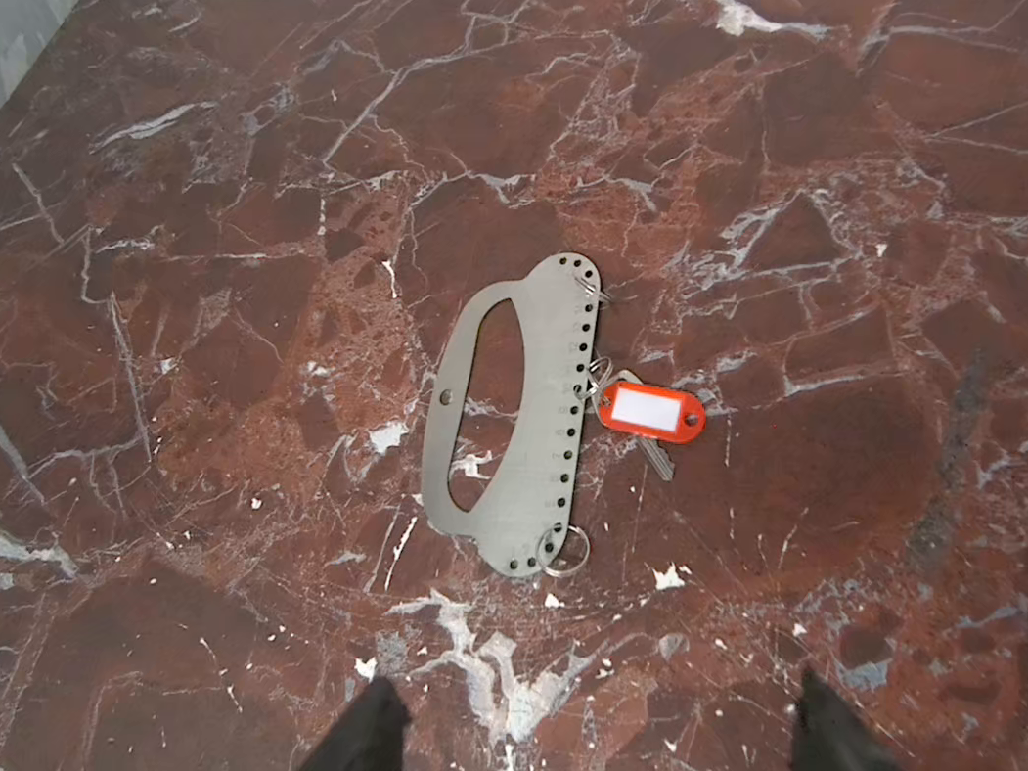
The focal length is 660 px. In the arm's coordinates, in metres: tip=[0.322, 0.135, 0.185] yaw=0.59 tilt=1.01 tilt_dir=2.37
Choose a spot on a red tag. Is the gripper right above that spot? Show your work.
Red tag: pixel (660, 414)
Where the gripper would land: (731, 717)
Offset right in the picture ≈ -0.019 m
Offset up in the picture ≈ 0.112 m
Picture right, in the arm's axes = (cos(yaw), sin(yaw)) = (cos(0.59), sin(0.59)) = (0.831, 0.556)
Picture up, in the arm's axes = (-sin(yaw), cos(yaw)) = (-0.556, 0.831)
Move = offset right × picture right + offset up × picture up = -0.019 × (0.831, 0.556) + 0.112 × (-0.556, 0.831) = (-0.078, 0.083) m
New position = tip + move = (0.322, 0.135) + (-0.078, 0.083) = (0.244, 0.218) m
Distance to move = √((-0.078)² + 0.083²) = 0.114 m
Lined up (within 0.02 m)? 0.114 ≥ 0.02, so no
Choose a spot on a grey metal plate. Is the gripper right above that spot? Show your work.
Grey metal plate: pixel (517, 516)
Where the gripper would land: (731, 717)
Offset right in the picture ≈ -0.087 m
Offset up in the picture ≈ 0.075 m
Picture right, in the arm's axes = (cos(yaw), sin(yaw)) = (cos(0.59), sin(0.59)) = (0.831, 0.556)
Picture up, in the arm's axes = (-sin(yaw), cos(yaw)) = (-0.556, 0.831)
Move = offset right × picture right + offset up × picture up = -0.087 × (0.831, 0.556) + 0.075 × (-0.556, 0.831) = (-0.114, 0.014) m
New position = tip + move = (0.322, 0.135) + (-0.114, 0.014) = (0.208, 0.149) m
Distance to move = √((-0.114)² + 0.014²) = 0.115 m
Lined up (within 0.02 m)? 0.115 ≥ 0.02, so no
